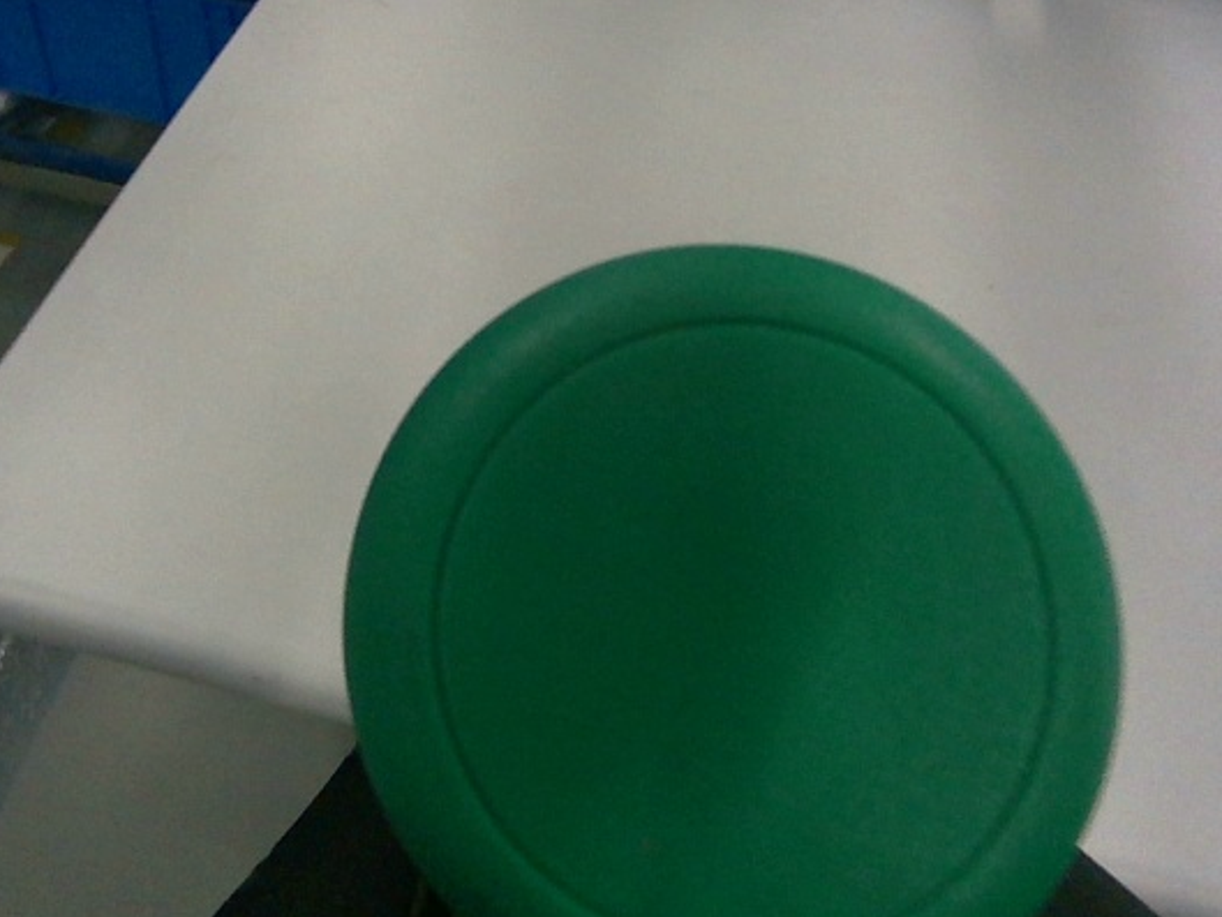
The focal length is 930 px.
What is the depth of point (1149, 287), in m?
0.365
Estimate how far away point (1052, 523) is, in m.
0.071
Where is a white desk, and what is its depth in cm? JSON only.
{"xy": [585, 91], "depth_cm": 40.2}
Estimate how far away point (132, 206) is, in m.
0.336
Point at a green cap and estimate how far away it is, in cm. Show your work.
Location: (733, 587)
Opposite edges: (347, 584), (1114, 584)
Span in the image = 1114 - 347 = 767 px
Real span: about 5.9 cm
Distance = focal length * real span / span in the image = 930 * 5.9 / 767 = 7.2 cm
